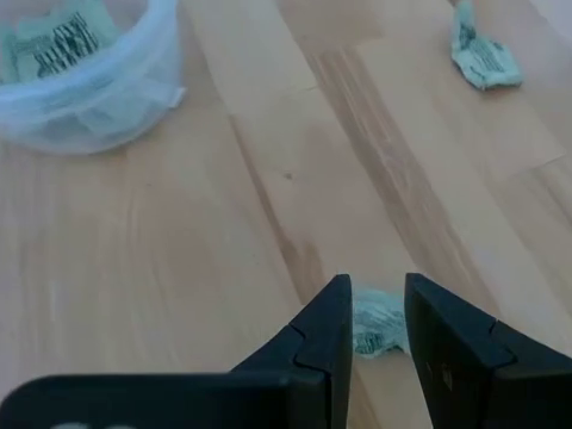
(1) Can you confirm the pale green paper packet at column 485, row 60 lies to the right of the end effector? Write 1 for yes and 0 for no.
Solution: 1
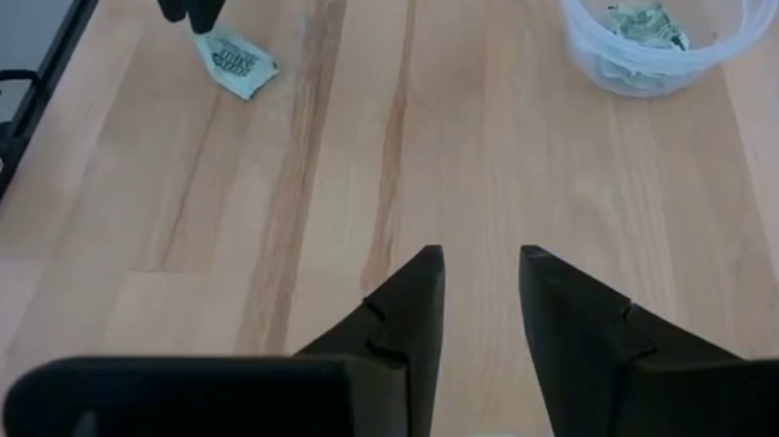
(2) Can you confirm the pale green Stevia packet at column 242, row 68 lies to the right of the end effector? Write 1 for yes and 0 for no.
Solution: 0
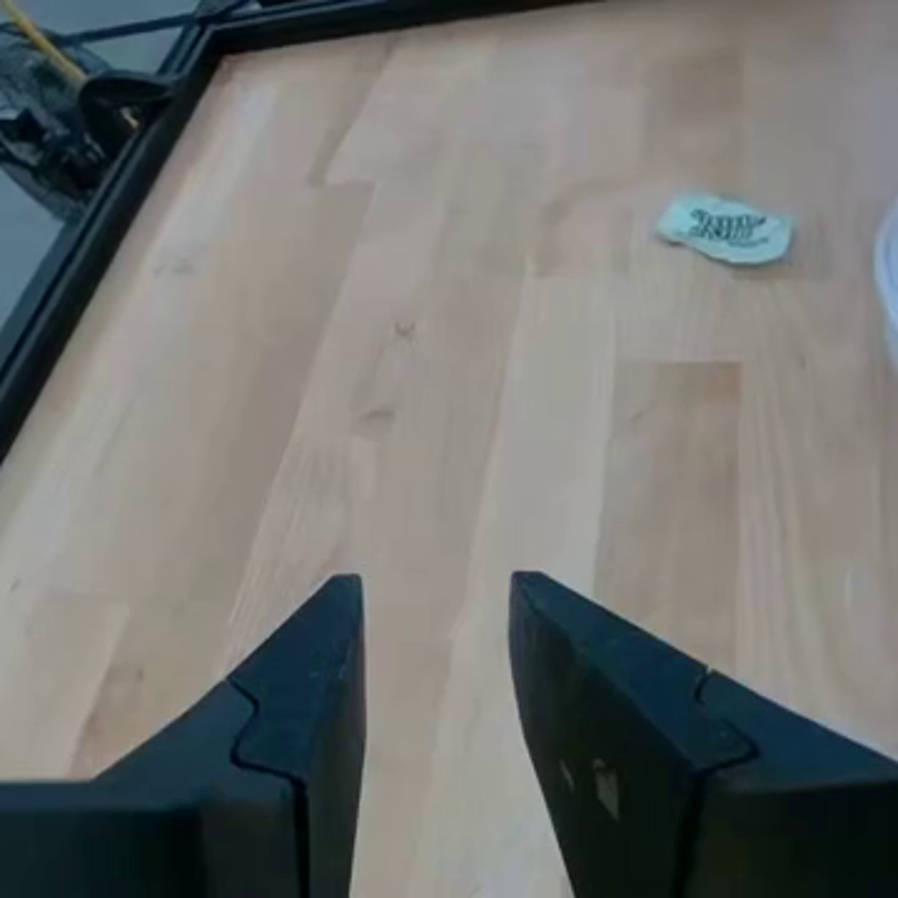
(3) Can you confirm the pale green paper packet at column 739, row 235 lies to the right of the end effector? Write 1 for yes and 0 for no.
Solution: 1
